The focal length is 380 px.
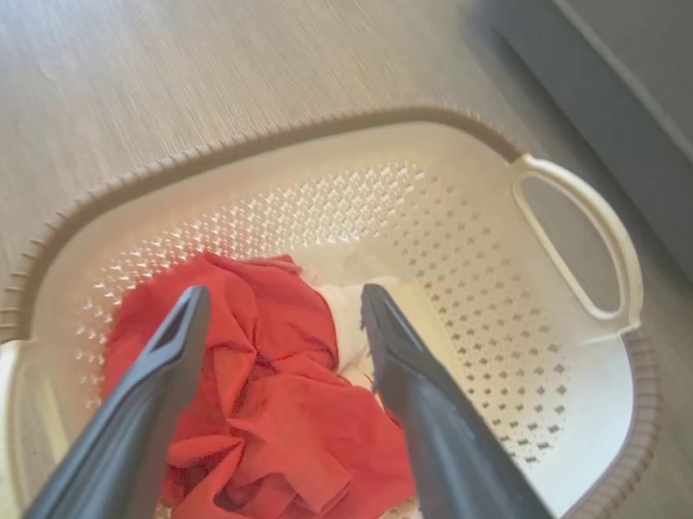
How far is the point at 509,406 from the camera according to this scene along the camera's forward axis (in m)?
0.285

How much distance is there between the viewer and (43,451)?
0.141 m

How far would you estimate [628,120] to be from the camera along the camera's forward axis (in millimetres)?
401

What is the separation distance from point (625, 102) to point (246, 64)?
15.32 inches

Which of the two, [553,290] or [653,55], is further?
[653,55]

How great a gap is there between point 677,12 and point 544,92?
20.0cm

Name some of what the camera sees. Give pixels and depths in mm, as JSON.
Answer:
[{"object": "cream basket", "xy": [549, 402], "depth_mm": 262}]

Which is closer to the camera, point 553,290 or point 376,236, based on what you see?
point 553,290

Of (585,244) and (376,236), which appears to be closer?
(376,236)

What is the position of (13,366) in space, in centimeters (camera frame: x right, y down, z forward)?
(-12.9, 4.2, 13.1)

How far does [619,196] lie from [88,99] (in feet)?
2.021

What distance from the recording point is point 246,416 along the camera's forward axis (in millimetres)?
206

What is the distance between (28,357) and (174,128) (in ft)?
0.919

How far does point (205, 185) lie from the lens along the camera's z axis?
196 mm

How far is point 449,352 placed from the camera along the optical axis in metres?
0.344

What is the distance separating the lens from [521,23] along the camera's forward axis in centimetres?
44.5

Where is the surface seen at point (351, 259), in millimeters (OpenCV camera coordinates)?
(3, 0, 343)

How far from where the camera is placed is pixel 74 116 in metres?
0.331
